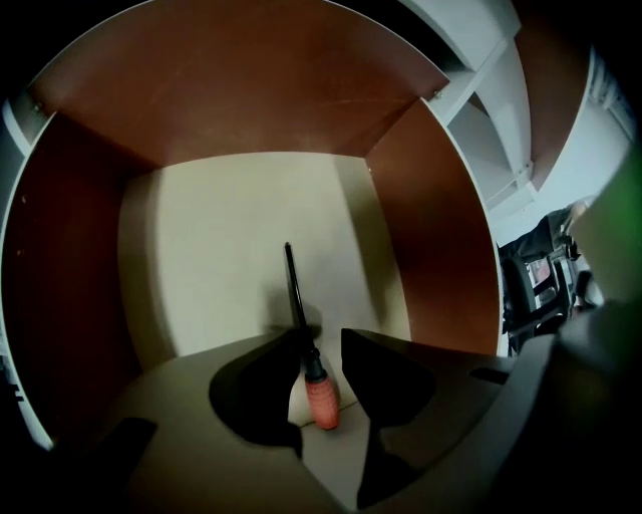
Judging by depth only, is the point at (317,330) nearer to the viewer than the point at (415,345)? Write 1 for yes and 0 for no.
=> 0
How far is the screwdriver from where the picture was taken? Roughly is fine. Use a full sentence. Answer "not visible" if you can't see it.
=> The distance from the camera to the screwdriver is 4 inches.
Does the open drawer at (431,231) lie beyond 8 inches of the camera? Write 1 for yes and 0 for no. Answer "not visible" if you can't see it.
=> 0
Less than 2 inches between the lens and the point at (222,164)? Write 1 for yes and 0 for no.
=> 0
